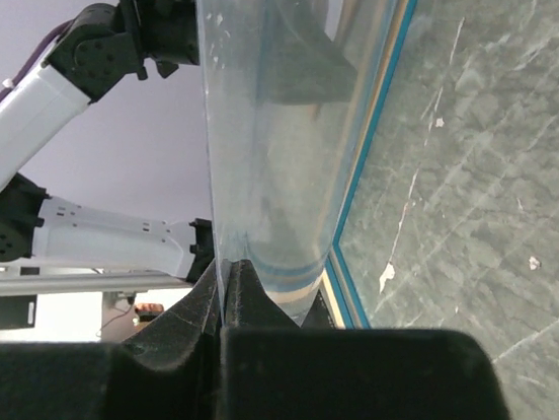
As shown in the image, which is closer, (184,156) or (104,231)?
(104,231)

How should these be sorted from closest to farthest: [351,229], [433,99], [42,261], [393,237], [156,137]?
[433,99], [393,237], [351,229], [42,261], [156,137]

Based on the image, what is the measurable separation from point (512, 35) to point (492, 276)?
0.13 meters

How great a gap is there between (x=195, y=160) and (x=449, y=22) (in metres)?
0.62

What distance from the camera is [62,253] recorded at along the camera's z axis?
52.3cm

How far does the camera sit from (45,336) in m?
1.05

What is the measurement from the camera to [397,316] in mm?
345

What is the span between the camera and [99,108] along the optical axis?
0.75 metres

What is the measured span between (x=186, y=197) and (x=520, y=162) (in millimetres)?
727

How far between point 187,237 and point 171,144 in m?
0.29

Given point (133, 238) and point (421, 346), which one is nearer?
point (421, 346)

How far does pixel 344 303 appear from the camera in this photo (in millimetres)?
444

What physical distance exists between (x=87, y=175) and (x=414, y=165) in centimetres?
67.5

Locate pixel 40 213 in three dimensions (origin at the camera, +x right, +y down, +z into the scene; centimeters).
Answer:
(-29.0, 0.4, 51.1)

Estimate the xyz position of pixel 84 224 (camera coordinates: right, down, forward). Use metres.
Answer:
(-0.243, 0.018, 0.530)

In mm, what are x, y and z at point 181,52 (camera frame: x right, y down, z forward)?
(-92, -147, 406)

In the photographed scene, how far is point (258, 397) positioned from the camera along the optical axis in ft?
0.10

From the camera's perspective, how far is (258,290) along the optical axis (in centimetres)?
10.9

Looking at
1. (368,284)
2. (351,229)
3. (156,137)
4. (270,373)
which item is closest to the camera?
(270,373)

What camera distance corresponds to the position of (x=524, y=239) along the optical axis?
224 millimetres

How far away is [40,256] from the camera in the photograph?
20.23 inches

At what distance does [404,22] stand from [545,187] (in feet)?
0.58

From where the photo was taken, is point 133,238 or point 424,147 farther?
point 133,238
